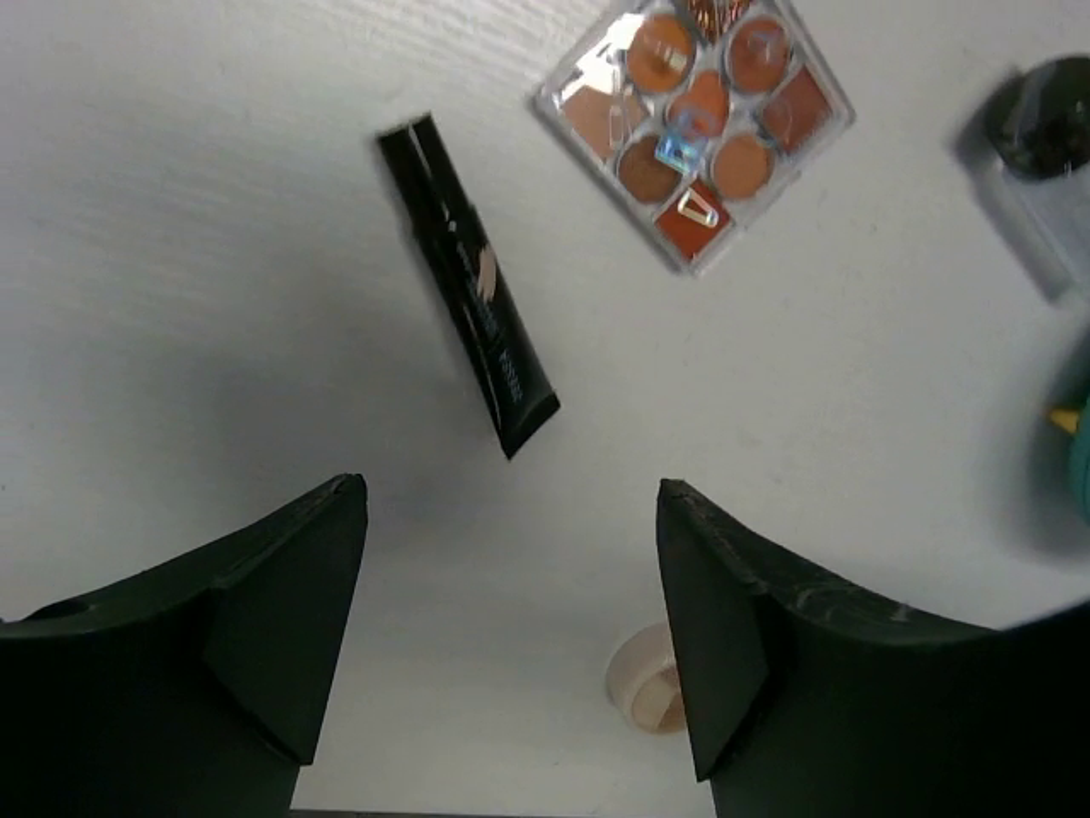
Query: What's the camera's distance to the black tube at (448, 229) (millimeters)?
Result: 174 millimeters, roughly.
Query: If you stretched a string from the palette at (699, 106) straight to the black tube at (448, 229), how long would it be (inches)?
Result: Looks like 3.1 inches.
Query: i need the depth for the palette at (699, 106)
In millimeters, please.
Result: 187 millimeters.
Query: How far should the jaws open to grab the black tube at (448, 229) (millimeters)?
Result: Roughly 17 millimeters.
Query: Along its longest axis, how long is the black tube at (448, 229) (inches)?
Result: 3.8 inches or so.
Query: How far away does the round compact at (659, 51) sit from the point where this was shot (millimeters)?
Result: Around 179 millimeters.
